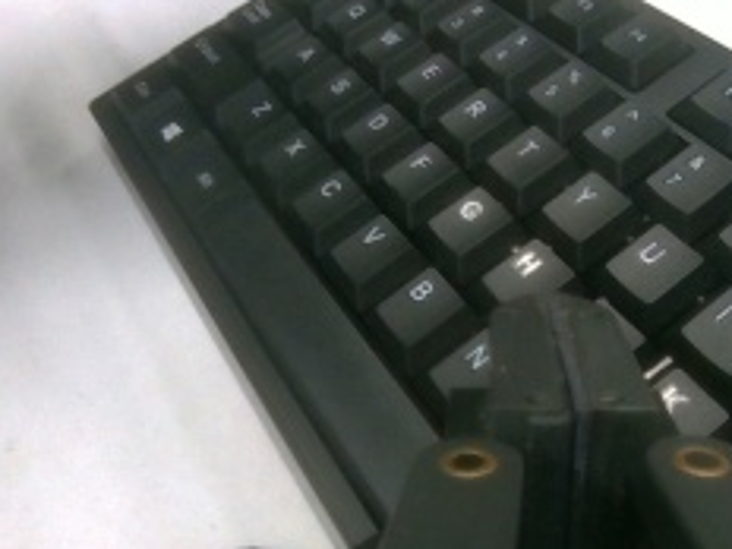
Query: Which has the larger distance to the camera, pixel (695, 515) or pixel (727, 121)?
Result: Pixel (727, 121).
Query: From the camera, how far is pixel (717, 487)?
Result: About 5.8 cm.
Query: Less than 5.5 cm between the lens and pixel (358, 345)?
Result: No.
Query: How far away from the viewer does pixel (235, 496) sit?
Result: About 14.5 cm.
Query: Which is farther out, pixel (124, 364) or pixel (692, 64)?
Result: Pixel (124, 364).
